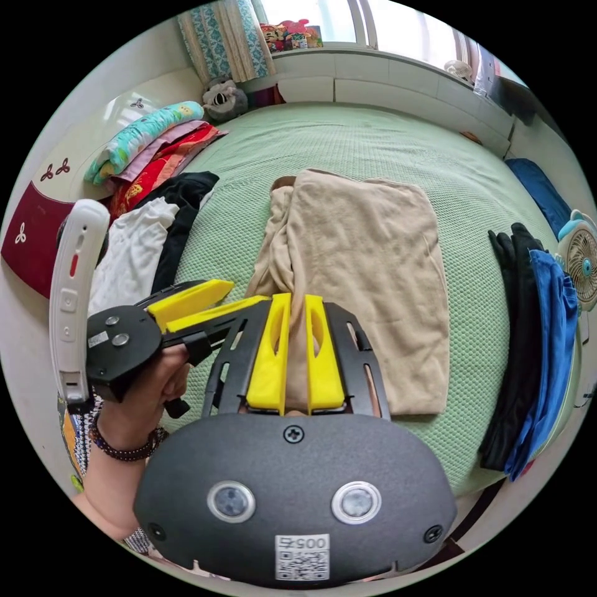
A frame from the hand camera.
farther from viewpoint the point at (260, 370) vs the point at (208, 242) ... the point at (208, 242)
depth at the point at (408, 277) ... 19.3 cm
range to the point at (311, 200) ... 21.5 cm
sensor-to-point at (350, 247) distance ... 20.4 cm
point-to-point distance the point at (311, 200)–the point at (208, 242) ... 17.7 cm
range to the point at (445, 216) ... 22.3 cm
